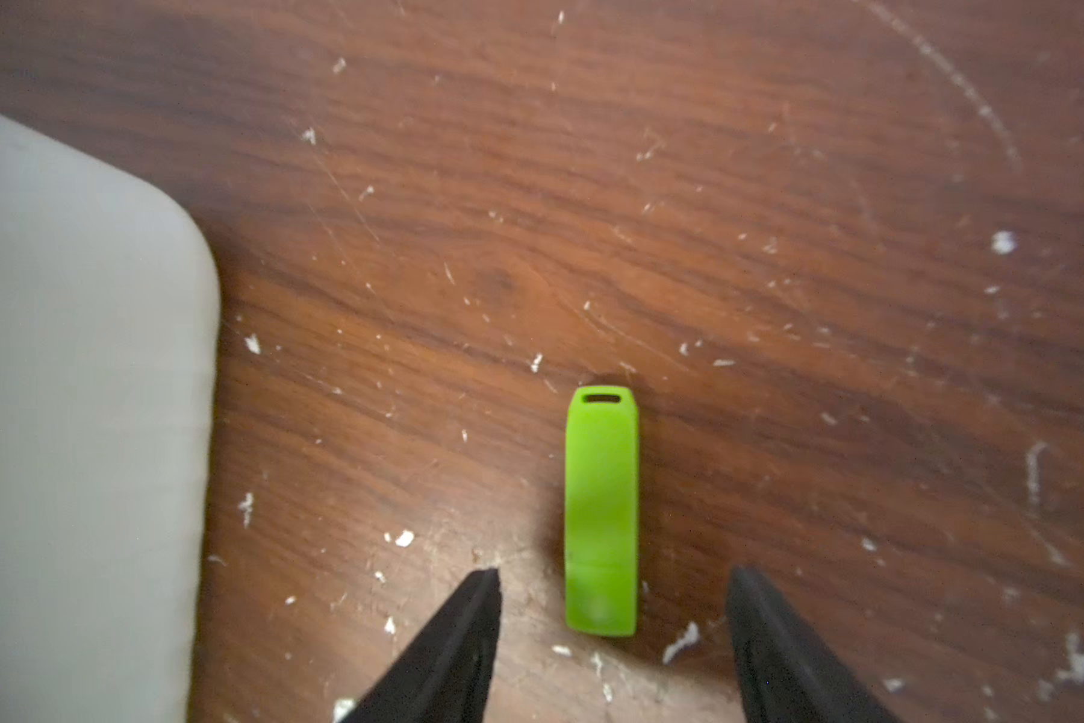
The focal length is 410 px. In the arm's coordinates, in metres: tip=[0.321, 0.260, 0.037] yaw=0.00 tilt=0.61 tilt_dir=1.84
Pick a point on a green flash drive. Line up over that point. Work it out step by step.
Green flash drive: pixel (604, 413)
Going straight down, the gripper lands at: (619, 585)
Error right in the image ≈ -0.003 m
Error up in the image ≈ 0.040 m
Image right, in the arm's axes = (cos(yaw), sin(yaw)) = (cos(0.00), sin(0.00)) = (1.000, 0.000)
Image up, in the arm's axes = (-sin(yaw), cos(yaw)) = (0.000, 1.000)
Move = error right × image right + error up × image up = -0.003 × (1.000, 0.000) + 0.040 × (0.000, 1.000) = (-0.003, 0.040) m
Goal = tip + move = (0.321, 0.260) + (-0.003, 0.040) = (0.318, 0.300) m
Distance to move = √((-0.003)² + 0.040²) = 0.040 m
Lined up already (within 0.02 m)? 0.040 ≥ 0.02, so no
